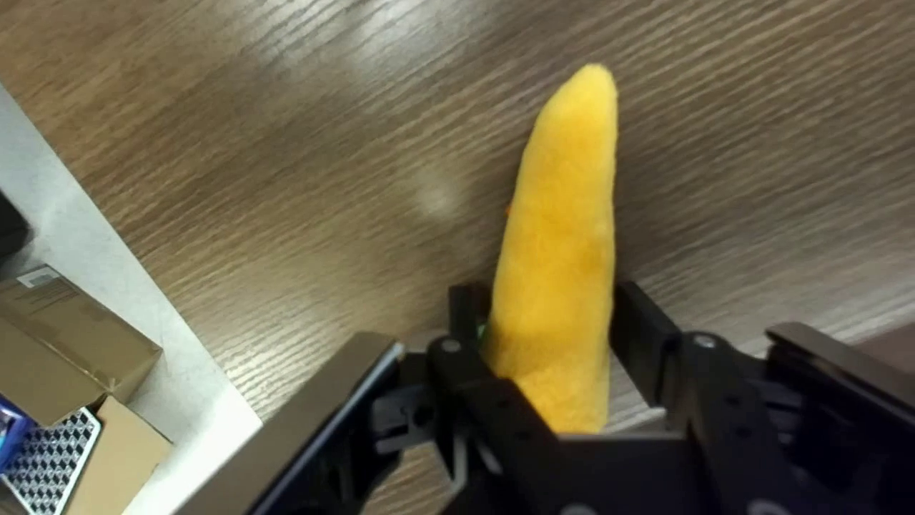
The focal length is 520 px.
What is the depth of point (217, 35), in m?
0.163
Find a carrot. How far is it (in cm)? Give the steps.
Location: (561, 228)
Opposite edges: (502, 245), (615, 250)
Apparent size = √((615 − 502)² + (250 − 245)²) = 113 px
Actual size ≈ 3.3 cm
Distance = focal length × actual size ÷ apparent size = 520 × 3.3 ÷ 113 = 15.2 cm
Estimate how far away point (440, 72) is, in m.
0.159
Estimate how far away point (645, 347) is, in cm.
13.9
